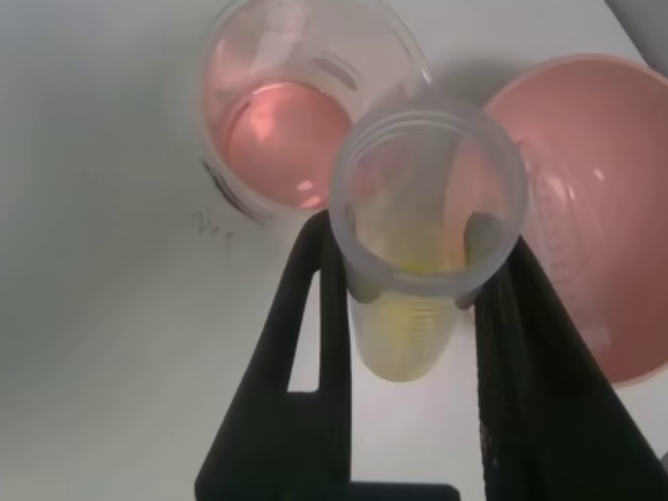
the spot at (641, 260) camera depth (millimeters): 276
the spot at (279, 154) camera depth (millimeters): 276
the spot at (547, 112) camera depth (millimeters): 260
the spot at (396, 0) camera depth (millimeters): 292
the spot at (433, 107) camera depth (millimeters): 99
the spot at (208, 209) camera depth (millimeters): 271
